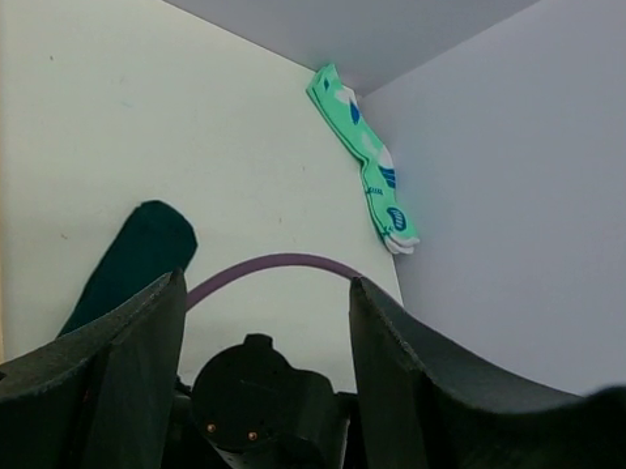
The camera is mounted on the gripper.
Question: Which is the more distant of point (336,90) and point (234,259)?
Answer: Point (336,90).

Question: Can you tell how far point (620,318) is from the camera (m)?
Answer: 0.749 m.

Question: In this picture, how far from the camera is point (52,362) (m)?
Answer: 0.081 m.

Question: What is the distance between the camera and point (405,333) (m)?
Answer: 0.099 m.

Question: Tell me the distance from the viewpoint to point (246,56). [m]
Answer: 0.775 m.

